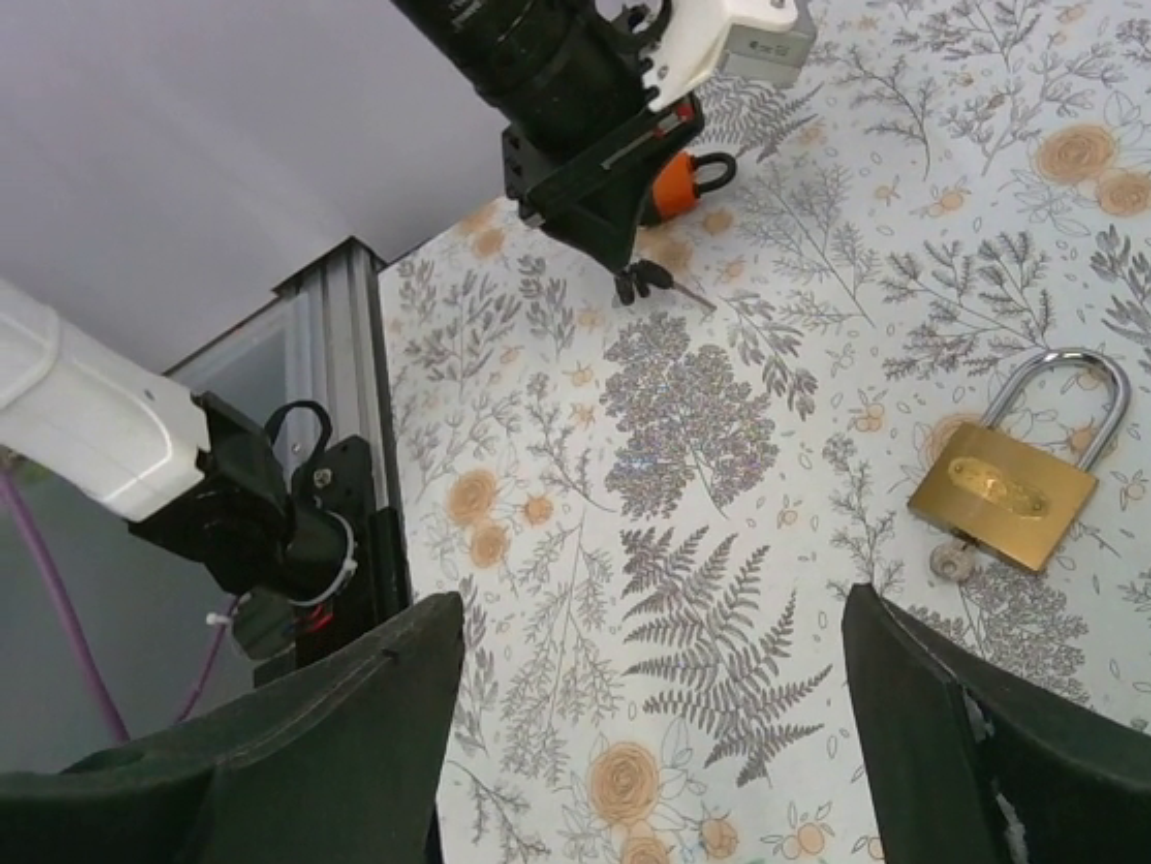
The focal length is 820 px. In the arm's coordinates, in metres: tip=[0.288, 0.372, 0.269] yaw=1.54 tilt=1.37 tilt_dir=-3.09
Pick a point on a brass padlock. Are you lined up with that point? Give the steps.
Brass padlock: at (1007, 497)
Where the gripper would land if lowered vertically: (898, 792)
Offset right in the image: about 0.067 m
Offset up in the image: about 0.119 m
Image right, in the arm's axes = (cos(yaw), sin(yaw)) = (cos(1.54), sin(1.54)) = (0.031, 1.000)
Image up, in the arm's axes = (-sin(yaw), cos(yaw)) = (-1.000, 0.031)
Move = offset right * image right + offset up * image up = 0.067 * (0.031, 1.000) + 0.119 * (-1.000, 0.031) = (-0.117, 0.071) m
New position = tip + move = (0.288, 0.372) + (-0.117, 0.071) = (0.171, 0.443) m
Distance to move = sqrt((-0.117)^2 + 0.071^2) = 0.137 m
Lined up (within 0.02 m)? 0.137 >= 0.02, so no
